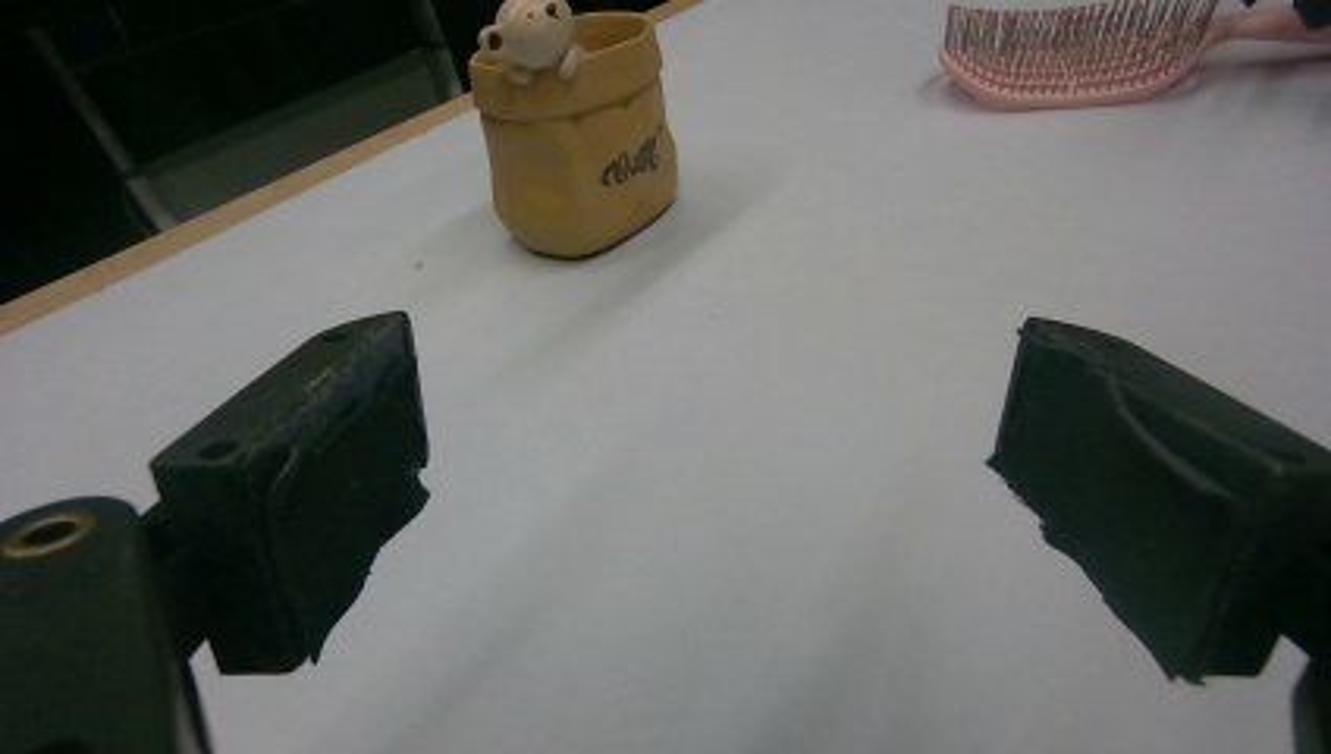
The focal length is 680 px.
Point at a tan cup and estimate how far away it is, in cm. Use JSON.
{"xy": [579, 142], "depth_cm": 26.1}
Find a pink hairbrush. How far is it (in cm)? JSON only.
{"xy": [1087, 54], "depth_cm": 33.5}
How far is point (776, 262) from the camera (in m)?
0.271
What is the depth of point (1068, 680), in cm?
14.0
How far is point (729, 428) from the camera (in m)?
0.207
